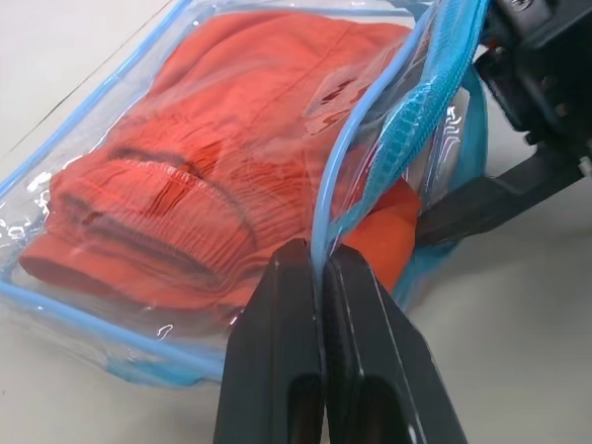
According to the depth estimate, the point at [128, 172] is 17.0 cm from the camera.
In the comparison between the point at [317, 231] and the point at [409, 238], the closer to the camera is the point at [317, 231].
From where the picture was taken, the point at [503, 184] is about 14.6 cm away.
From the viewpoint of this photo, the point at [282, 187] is 14.9 cm away.
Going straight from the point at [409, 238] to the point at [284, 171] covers 5.2 cm.
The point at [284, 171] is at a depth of 15.2 cm.
